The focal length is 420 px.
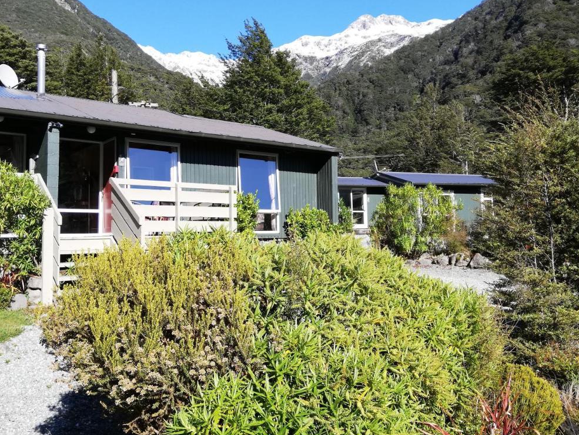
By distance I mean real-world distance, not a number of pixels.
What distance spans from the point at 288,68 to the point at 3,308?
104 ft

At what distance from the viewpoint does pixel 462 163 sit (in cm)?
4369

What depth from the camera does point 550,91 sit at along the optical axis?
11.1m

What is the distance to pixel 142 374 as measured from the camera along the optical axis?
2.11 meters

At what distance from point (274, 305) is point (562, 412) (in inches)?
102

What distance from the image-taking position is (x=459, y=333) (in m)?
3.10

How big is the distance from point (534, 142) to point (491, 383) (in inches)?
134

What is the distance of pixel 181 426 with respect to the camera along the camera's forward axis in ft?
6.91

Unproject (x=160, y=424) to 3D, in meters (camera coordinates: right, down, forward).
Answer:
(-0.69, 1.11, 2.30)

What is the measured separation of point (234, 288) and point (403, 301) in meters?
1.23

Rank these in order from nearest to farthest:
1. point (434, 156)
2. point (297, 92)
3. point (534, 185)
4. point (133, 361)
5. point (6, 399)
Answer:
point (133, 361) → point (6, 399) → point (534, 185) → point (297, 92) → point (434, 156)

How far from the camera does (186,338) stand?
2221 mm

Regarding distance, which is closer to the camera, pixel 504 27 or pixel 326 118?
pixel 326 118

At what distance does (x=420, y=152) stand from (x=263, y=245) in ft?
153

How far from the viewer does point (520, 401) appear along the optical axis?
345 cm

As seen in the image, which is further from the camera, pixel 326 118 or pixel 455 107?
pixel 455 107

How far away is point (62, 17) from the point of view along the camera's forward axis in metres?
68.1

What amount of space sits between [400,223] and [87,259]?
12.3 metres

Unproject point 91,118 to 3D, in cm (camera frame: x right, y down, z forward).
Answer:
(-408, -205, 858)

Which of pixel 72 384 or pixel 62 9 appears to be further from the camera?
pixel 62 9

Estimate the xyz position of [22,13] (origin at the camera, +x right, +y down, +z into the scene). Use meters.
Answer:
(-41.67, -31.85, 64.09)

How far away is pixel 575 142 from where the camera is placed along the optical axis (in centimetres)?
537

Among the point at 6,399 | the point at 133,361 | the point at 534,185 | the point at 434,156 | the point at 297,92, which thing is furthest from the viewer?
the point at 434,156
